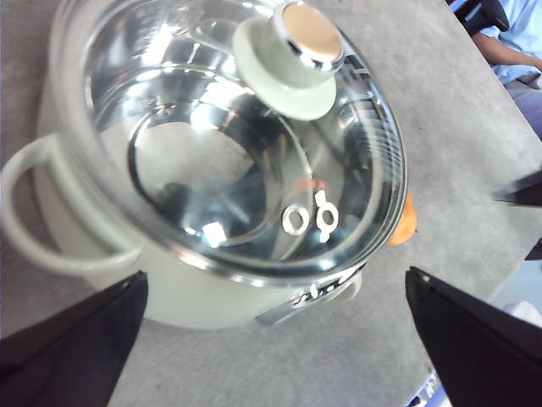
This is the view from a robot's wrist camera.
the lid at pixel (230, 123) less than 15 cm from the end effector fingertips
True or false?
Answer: false
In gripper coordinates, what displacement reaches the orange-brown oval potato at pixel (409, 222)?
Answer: 5.6 in right, 3.6 in down, 10.5 in forward
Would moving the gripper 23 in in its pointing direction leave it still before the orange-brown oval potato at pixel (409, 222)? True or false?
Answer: false
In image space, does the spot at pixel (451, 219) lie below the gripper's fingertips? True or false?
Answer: false
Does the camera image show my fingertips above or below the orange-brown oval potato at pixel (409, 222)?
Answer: below
